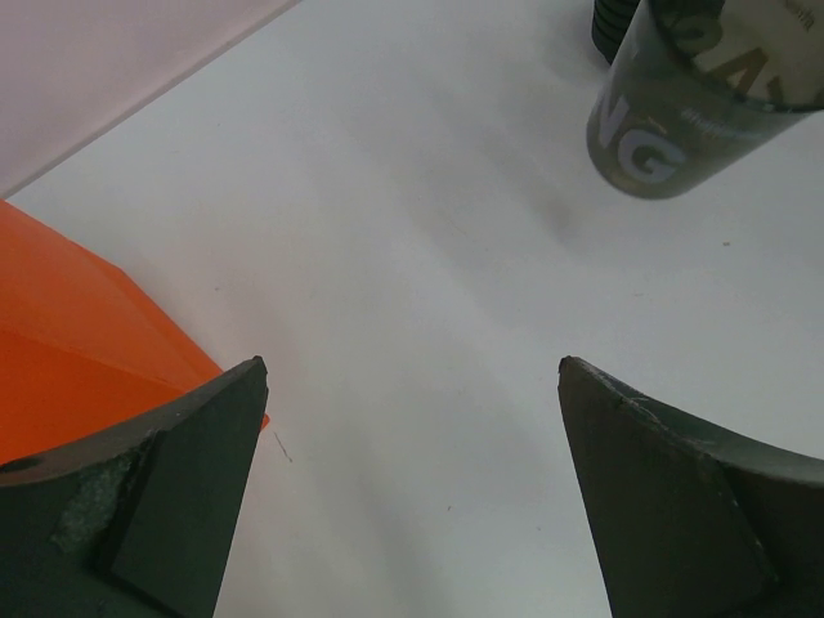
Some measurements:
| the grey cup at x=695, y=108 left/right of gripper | Right. |
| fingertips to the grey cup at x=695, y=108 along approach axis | 9cm. |
